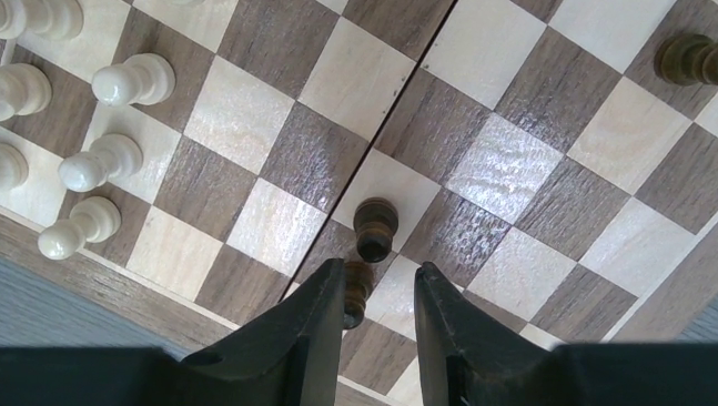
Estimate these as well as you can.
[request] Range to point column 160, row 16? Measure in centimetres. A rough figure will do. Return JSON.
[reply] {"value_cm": 16}
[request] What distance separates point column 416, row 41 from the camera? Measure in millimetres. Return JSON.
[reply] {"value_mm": 152}
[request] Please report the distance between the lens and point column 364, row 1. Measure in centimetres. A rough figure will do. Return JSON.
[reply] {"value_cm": 15}
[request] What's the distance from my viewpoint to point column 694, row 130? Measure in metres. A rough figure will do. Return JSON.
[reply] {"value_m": 0.15}
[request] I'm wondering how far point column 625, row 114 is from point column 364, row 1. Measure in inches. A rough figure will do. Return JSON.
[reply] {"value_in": 4}
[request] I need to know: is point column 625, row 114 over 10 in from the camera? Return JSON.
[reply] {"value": false}
